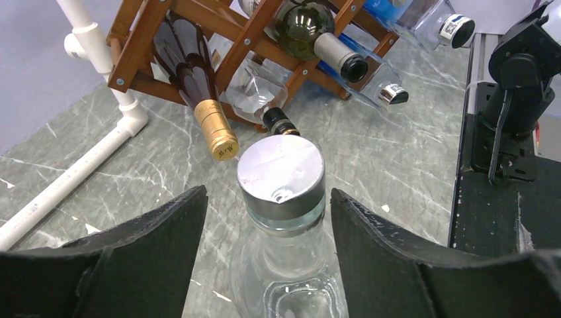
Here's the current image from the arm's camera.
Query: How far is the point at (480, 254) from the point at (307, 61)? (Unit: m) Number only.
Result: 0.306
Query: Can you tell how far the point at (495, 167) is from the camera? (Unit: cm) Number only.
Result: 35.7
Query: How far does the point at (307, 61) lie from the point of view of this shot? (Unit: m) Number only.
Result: 0.385
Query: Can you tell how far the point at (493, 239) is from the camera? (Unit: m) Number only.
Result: 0.313
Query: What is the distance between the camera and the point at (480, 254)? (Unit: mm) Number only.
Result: 304
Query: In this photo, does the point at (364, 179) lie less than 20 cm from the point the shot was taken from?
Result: No
